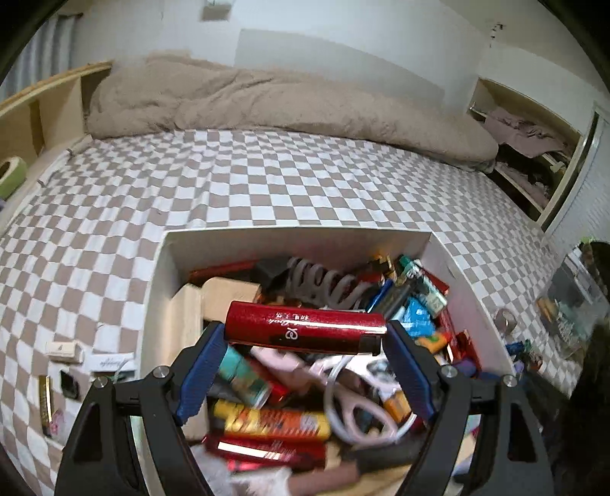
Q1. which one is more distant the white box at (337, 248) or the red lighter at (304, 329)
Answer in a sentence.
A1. Out of the white box at (337, 248) and the red lighter at (304, 329), the one further from the camera is the white box.

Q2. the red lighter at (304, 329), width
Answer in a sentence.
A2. The breadth of the red lighter at (304, 329) is about 0.8 inches.

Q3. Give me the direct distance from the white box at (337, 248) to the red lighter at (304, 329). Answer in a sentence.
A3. In the real scene, the white box at (337, 248) and the red lighter at (304, 329) are separated by 6.0 inches, point to point.

